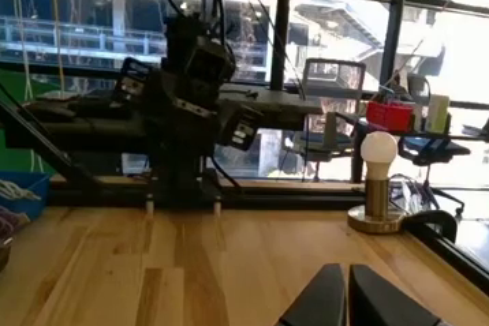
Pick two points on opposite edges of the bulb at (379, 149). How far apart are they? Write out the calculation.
Physical size ~ 7.7 cm
Endpoints: (379, 131), (379, 179)
Apparent size = 179 - 131 = 48 px
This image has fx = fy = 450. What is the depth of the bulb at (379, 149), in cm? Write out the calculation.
Depth = focal length * physical size / apparent size = 450 * 7.7 / 48 = 72.2 cm
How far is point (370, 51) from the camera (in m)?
3.616
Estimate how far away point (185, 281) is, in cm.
50.4
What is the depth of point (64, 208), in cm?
67.5
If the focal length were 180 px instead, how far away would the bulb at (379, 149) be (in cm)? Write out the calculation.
Depth = focal length * physical size / apparent size = 180 * 7.7 / 48 = 28.9 cm
